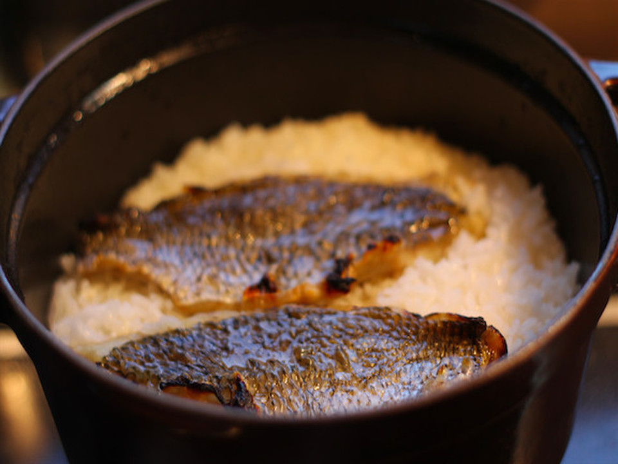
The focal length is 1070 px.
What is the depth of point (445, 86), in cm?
42.7
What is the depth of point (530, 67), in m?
0.39
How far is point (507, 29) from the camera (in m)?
0.39
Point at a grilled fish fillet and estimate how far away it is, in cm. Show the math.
Location: (310, 357)
Endpoints: (104, 367), (503, 350)
Apparent span = √((503 − 104)² + (367 − 350)²) = 399 px
Physical span ≈ 12.5 cm
Depth = focal length × physical span ÷ apparent span = 1070 × 12.5 ÷ 399 = 33.5 cm
